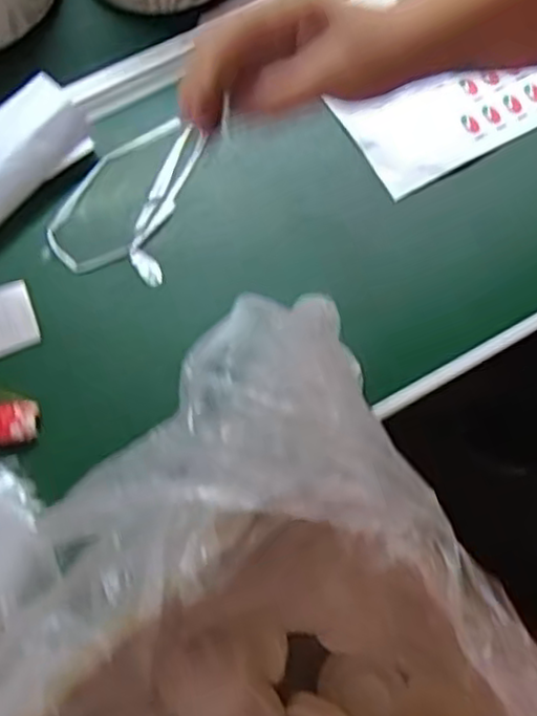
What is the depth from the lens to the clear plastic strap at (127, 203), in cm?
59.2
